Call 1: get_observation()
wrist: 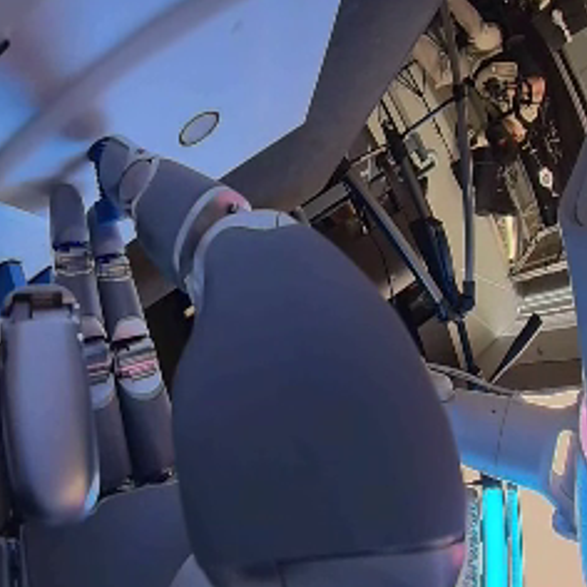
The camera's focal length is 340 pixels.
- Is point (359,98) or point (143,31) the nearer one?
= point (143,31)
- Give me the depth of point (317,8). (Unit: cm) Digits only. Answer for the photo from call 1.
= 13.3
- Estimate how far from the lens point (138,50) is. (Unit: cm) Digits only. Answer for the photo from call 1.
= 8.5
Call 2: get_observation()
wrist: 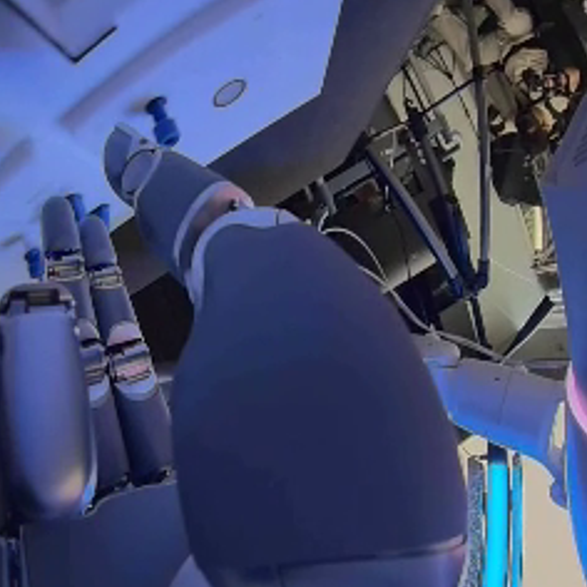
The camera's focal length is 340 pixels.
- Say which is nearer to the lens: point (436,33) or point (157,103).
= point (157,103)
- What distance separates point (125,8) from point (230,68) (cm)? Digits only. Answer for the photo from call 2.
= 9.2
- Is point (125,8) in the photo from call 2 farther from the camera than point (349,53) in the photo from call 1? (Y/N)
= N
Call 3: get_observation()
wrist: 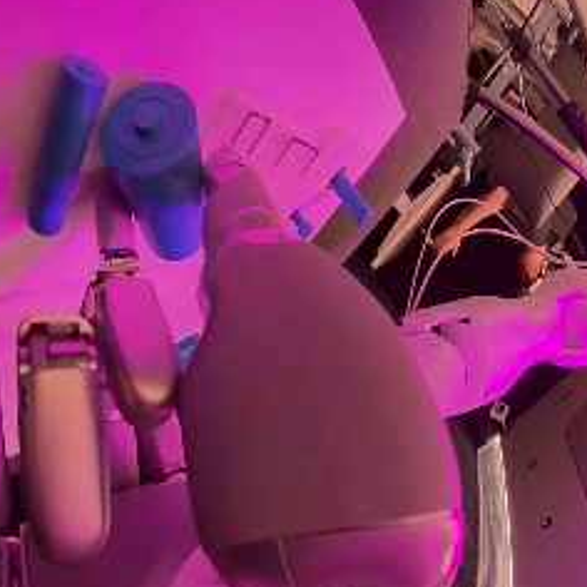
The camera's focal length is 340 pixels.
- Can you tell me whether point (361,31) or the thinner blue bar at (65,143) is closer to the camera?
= thinner blue bar at (65,143)
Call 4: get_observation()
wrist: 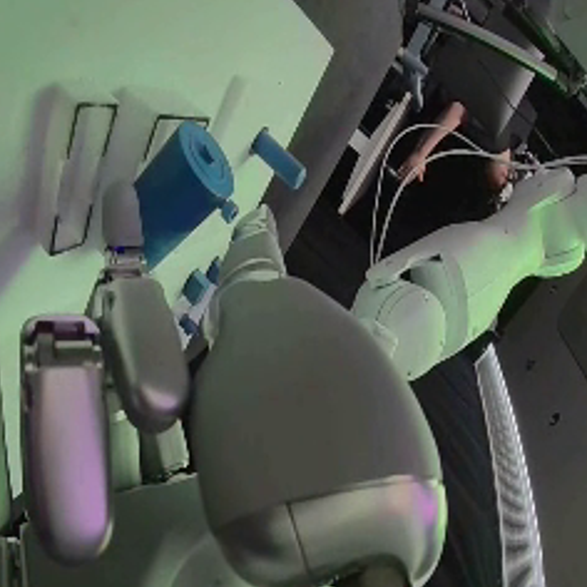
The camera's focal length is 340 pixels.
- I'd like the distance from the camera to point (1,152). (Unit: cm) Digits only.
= 7.4
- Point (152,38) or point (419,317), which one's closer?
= point (152,38)
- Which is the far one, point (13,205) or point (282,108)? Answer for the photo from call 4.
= point (282,108)
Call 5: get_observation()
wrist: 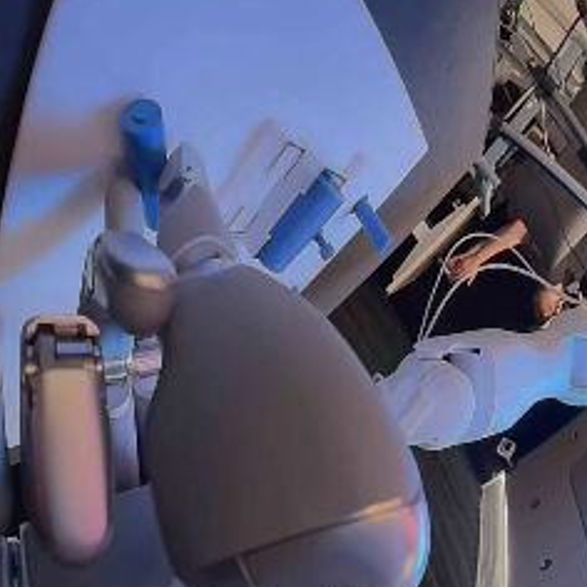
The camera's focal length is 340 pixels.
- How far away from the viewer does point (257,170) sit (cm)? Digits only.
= 16.5
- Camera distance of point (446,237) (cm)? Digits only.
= 165.3
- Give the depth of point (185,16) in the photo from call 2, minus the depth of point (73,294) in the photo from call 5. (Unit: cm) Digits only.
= -2.7
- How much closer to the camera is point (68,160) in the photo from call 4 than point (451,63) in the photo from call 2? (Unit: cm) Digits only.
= 244.7
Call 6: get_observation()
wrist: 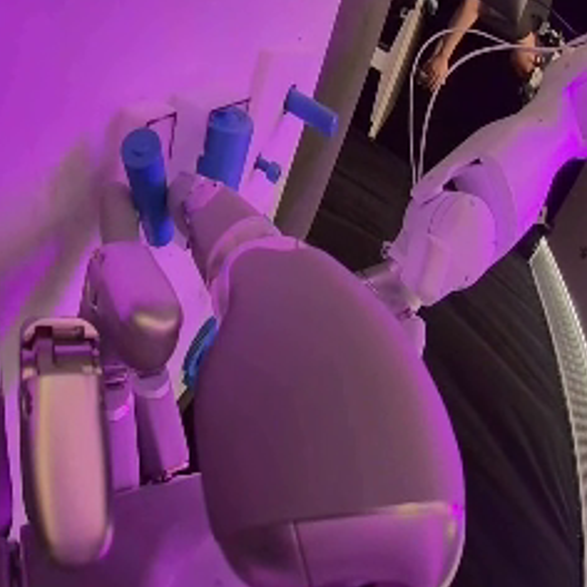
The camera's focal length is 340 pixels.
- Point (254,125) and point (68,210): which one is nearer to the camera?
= point (68,210)
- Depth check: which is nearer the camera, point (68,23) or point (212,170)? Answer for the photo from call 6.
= point (68,23)
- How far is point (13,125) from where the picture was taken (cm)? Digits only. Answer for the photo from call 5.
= 7.3
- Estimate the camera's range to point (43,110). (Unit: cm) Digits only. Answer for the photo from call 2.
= 10.7
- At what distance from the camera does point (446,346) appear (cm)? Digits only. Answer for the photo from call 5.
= 44.0
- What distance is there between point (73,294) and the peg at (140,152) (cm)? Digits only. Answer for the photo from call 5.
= 8.6
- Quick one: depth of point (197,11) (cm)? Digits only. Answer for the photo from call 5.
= 9.1
